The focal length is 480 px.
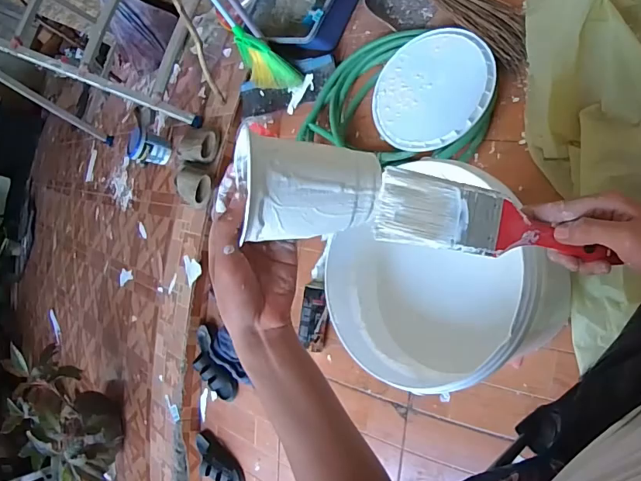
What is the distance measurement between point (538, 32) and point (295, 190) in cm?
77.4

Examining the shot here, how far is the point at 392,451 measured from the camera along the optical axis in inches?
39.21

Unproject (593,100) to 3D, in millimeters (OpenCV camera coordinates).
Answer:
(501, -278, 768)

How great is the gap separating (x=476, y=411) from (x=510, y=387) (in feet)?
0.32

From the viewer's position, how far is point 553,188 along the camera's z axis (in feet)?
2.77

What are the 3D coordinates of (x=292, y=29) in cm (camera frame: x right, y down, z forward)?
(-13.4, -67.5, 145.9)

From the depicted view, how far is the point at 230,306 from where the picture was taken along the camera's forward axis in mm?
390

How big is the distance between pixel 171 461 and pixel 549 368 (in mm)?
1287

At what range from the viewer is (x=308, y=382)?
40.1 centimetres

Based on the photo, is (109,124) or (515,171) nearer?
(515,171)

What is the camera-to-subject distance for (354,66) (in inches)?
47.22

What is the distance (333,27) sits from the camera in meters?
1.25

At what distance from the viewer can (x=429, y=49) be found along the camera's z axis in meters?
1.02

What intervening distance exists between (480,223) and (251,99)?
1273 mm

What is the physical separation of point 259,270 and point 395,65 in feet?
2.72

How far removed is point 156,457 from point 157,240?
76.4cm

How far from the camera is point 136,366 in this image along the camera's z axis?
1.70m

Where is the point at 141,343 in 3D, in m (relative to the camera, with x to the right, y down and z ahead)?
(-0.710, 0.369, 1.709)

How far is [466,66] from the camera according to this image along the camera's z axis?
0.95 metres
